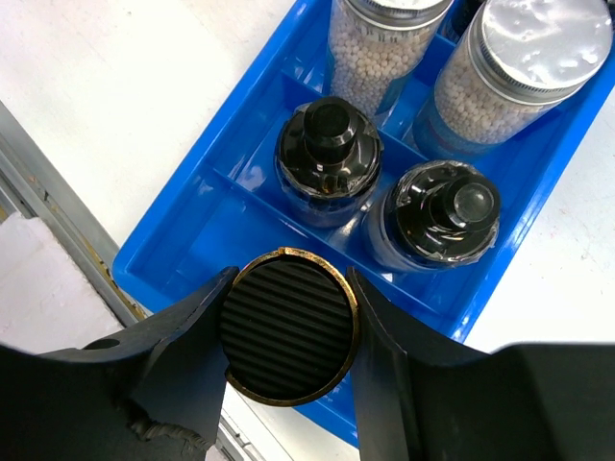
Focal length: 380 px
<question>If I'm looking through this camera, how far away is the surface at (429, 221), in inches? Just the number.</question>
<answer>7.2</answer>
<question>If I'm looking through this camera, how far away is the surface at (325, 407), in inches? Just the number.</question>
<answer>8.5</answer>
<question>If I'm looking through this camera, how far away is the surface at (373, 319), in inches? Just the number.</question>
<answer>3.7</answer>
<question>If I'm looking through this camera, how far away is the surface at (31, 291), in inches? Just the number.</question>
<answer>12.0</answer>
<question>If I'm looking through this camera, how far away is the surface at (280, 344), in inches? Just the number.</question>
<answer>4.4</answer>
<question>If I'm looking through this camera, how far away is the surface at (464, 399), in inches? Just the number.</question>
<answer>1.7</answer>
